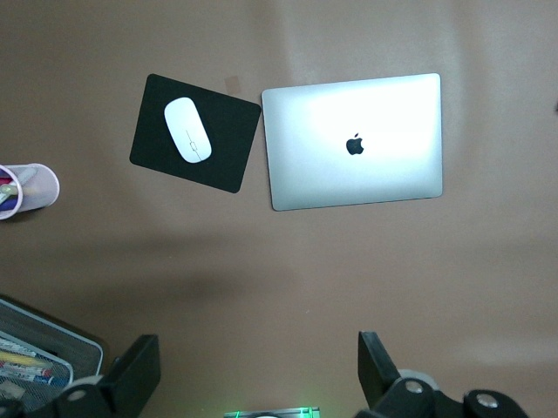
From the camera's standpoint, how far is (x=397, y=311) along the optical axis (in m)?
0.641

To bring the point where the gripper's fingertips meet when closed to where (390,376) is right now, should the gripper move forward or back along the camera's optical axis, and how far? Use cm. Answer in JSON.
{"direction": "back", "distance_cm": 5.0}

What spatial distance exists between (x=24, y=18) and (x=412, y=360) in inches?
36.92

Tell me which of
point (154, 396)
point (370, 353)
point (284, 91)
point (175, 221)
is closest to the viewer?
point (370, 353)

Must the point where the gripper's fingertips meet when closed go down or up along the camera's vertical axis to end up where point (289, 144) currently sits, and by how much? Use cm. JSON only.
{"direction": "up", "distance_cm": 18.2}

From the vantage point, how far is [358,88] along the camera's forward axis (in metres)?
0.573

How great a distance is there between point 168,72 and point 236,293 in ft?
1.373

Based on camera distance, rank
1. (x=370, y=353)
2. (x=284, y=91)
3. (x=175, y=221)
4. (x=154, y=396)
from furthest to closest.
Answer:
1. (x=154, y=396)
2. (x=175, y=221)
3. (x=284, y=91)
4. (x=370, y=353)

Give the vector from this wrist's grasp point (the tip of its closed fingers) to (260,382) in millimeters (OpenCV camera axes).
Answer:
(-33, 280, 511)

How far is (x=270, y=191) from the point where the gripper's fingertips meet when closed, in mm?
458

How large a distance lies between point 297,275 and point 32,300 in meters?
0.526

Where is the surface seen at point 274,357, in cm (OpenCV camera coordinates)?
(-1.5, 28.6, 66.5)

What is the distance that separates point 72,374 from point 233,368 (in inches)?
10.98

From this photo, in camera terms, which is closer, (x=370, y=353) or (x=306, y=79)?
(x=370, y=353)

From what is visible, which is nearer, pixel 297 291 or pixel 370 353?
pixel 370 353

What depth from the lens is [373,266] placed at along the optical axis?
2.062 feet

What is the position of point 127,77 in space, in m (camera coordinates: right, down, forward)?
(-0.269, -0.238, 0.586)

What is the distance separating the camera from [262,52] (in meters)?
0.573

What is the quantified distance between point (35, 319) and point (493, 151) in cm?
88.7

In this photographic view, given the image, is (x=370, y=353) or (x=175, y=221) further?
(x=175, y=221)

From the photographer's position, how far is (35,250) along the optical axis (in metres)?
0.645

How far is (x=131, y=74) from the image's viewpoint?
586 mm

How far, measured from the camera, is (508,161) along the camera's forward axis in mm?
589

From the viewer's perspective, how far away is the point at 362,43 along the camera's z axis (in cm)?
56.6

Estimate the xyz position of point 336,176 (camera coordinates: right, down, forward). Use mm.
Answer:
(98, -64, 599)

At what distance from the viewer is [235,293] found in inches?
25.43

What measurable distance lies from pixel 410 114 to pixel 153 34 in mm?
462
